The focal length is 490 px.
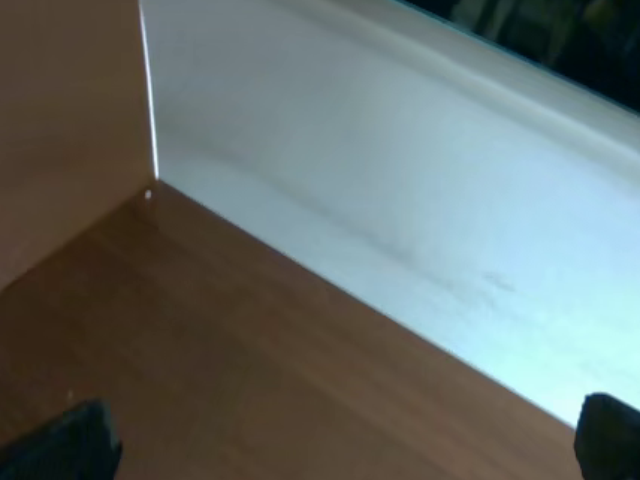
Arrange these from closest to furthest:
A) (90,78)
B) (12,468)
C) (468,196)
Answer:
(12,468) < (468,196) < (90,78)

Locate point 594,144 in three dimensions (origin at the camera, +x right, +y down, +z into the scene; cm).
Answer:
(24.4, -8.5, 41.6)

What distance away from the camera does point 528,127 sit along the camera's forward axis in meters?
0.436

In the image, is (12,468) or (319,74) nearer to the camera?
(12,468)

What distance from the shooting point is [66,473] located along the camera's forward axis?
81 millimetres

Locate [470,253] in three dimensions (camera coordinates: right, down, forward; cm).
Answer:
(17.6, 1.6, 55.6)

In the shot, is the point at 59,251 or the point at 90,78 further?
the point at 59,251

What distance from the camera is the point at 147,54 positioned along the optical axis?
65.2 cm

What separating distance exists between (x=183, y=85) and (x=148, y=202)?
8.10 inches

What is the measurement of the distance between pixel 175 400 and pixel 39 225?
28.5 centimetres

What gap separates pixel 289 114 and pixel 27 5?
27.4 centimetres

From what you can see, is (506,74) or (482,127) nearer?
(506,74)

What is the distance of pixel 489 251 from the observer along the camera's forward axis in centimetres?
54.0

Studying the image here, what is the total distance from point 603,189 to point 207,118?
1.591 feet

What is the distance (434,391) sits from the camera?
642mm

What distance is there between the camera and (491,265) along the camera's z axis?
55.0cm

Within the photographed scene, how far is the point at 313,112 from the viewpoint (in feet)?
1.838

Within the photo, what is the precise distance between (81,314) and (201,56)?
0.356 meters

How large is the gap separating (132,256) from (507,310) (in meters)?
0.512

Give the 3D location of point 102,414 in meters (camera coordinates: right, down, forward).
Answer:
(-0.041, 0.033, 0.094)

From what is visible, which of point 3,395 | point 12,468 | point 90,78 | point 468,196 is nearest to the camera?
point 12,468

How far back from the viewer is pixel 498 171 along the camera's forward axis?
18.73 inches

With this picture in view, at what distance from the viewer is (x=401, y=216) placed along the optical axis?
57.9cm
